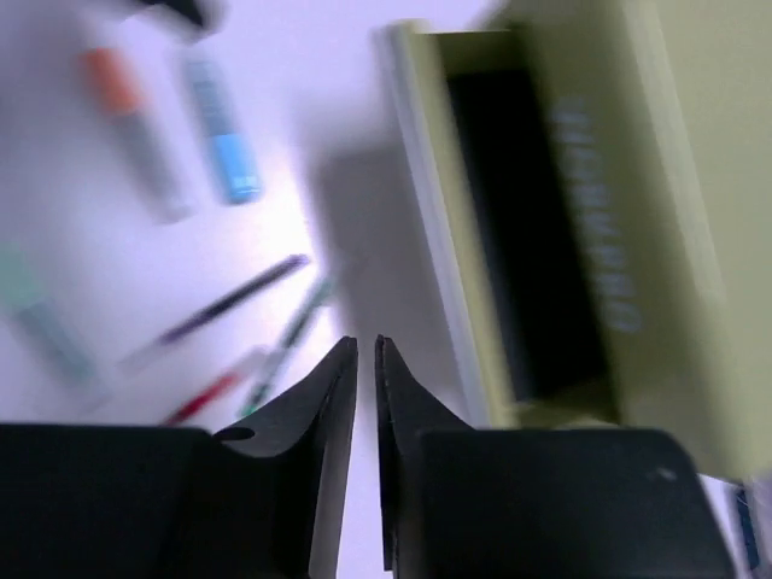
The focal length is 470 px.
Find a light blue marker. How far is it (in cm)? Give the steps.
Pixel: (229, 147)
Opposite edges: (198, 56), (246, 201)
Size in pixels = √((246 - 198)² + (201 - 56)²) = 153 px
Real size ≈ 11.1 cm
Depth = focal length × real size / size in pixels = 470 × 11.1 / 153 = 34.1 cm
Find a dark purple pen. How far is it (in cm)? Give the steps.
Pixel: (173, 337)
Opposite edges: (124, 368), (302, 256)
Size in pixels = √((302 - 124)² + (368 - 256)²) = 210 px
Real size ≈ 14.4 cm
Depth = focal length × real size / size in pixels = 470 × 14.4 / 210 = 32.2 cm
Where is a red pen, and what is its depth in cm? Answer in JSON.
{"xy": [250, 362], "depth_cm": 34.3}
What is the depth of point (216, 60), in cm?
34.6
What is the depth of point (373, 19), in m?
0.390
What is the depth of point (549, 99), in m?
0.249
